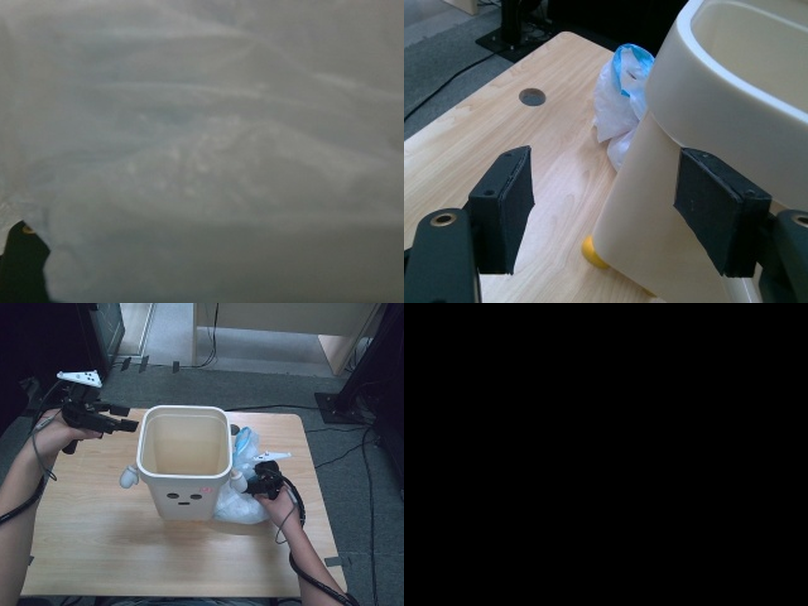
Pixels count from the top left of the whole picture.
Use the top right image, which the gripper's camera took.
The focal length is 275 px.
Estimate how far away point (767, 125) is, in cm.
9.3
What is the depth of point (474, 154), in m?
0.408
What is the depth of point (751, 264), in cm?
7.3
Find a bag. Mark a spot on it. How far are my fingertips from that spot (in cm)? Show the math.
Where the fingertips would meet: at (604, 169), depth: about 11.4 cm
Bag: at (616, 108), depth: about 40.5 cm
Forward = object depth - fingertip depth = 40.5 - 11.4 = 29.1 cm
Right of the fingertips: about 4.4 cm
Down from the fingertips: about -7.2 cm
Total distance = sqrt(forward^2 + right^2 + down^2) = sqrt(29.1^2 + 4.4^2 + (-7.2)^2) = 30.3 cm
